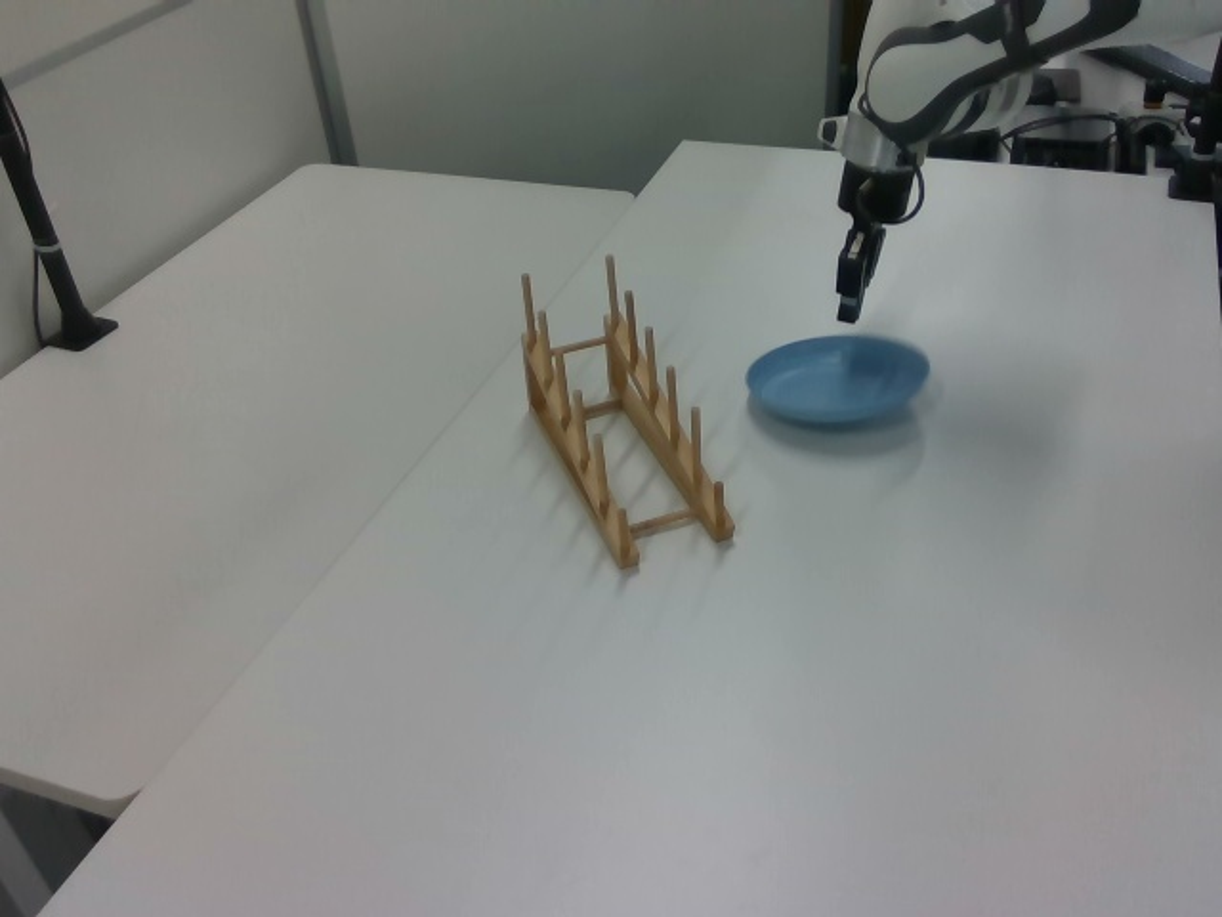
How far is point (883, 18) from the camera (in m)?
1.158
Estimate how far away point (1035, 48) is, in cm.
98.5
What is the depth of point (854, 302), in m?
1.307
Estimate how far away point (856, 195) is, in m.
1.242
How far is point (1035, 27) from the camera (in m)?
0.979
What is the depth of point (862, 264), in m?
1.242
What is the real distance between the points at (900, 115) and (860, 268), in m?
0.208
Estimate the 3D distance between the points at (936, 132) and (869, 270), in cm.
22.4
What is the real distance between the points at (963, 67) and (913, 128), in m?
0.071
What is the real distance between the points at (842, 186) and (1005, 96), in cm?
20.0
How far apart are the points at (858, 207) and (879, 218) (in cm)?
2.6
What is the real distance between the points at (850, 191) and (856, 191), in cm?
0.7
